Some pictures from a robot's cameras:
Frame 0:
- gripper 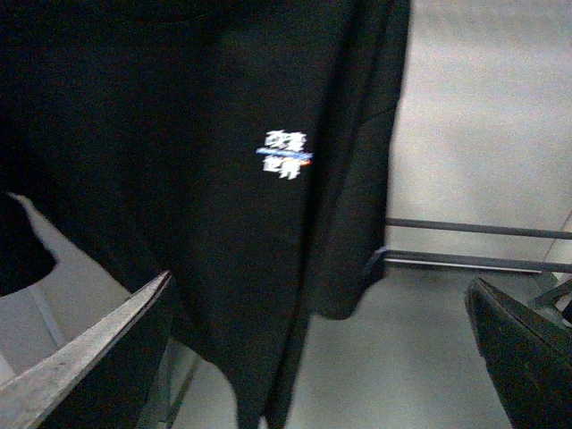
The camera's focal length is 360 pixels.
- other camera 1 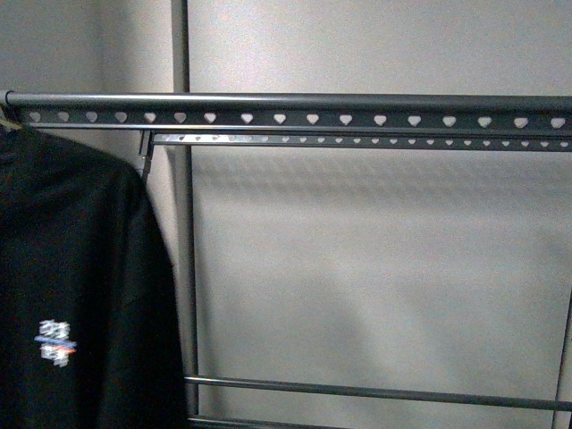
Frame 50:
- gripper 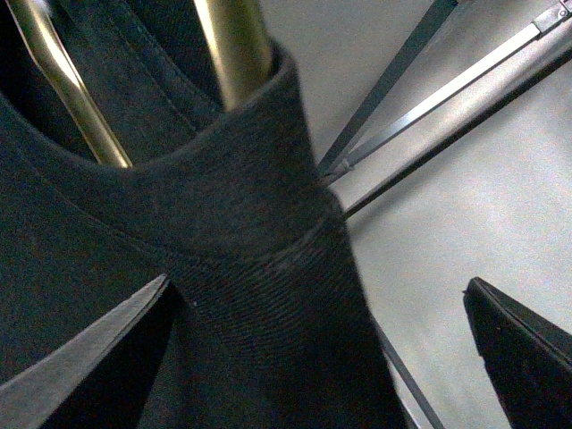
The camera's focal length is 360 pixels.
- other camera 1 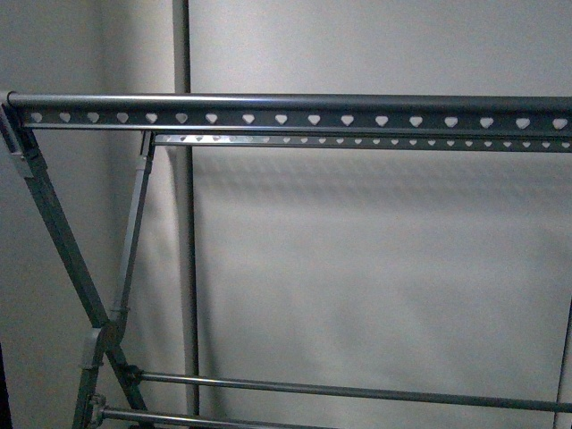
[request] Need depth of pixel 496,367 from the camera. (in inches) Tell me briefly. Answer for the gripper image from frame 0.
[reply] The picture puts pixel 496,367 at a depth of 3.5 inches.
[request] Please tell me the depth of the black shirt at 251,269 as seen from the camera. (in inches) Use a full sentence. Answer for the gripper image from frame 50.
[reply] The black shirt at 251,269 is at a depth of 2.6 inches.
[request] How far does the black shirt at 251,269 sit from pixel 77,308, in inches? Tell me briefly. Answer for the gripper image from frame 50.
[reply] Pixel 77,308 and the black shirt at 251,269 are 2.8 inches apart.
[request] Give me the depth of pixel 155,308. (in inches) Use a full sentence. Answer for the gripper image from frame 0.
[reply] The estimated depth of pixel 155,308 from the camera is 3.3 inches.
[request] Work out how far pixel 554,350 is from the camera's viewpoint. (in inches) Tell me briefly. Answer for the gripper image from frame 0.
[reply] Looking through the camera, pixel 554,350 is about 2.8 inches away.
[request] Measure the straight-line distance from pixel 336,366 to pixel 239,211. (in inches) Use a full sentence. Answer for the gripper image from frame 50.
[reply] The real-world distance between pixel 336,366 and pixel 239,211 is approximately 1.5 inches.
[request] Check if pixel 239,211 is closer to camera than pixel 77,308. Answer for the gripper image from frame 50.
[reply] yes
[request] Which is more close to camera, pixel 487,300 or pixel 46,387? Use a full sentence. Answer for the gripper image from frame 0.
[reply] Between pixel 487,300 and pixel 46,387, the one closer to the camera is pixel 46,387.
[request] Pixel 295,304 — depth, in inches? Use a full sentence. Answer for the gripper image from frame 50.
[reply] The estimated depth of pixel 295,304 from the camera is 2.6 inches.
